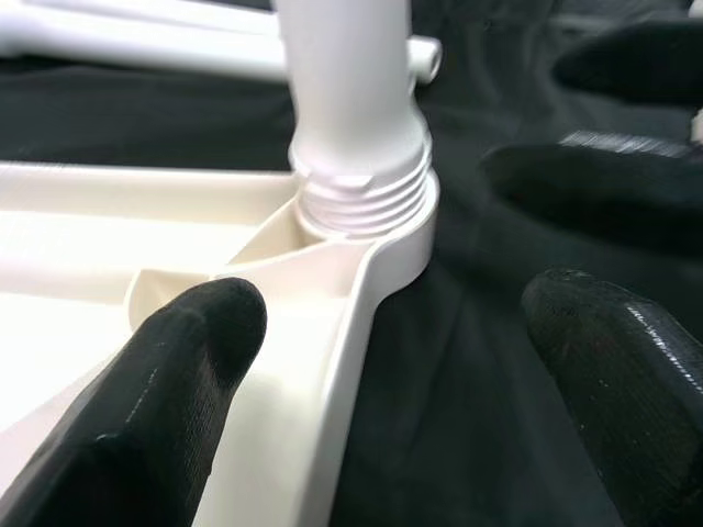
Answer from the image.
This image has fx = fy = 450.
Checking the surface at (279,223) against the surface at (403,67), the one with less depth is the surface at (403,67).
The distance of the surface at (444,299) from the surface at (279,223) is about 7.0 centimeters.
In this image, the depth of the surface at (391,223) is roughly 15.7 centimeters.
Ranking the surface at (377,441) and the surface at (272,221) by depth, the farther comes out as the surface at (272,221).
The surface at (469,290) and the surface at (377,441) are 6.4 centimeters apart.
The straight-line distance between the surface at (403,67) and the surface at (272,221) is 7.5 centimeters.
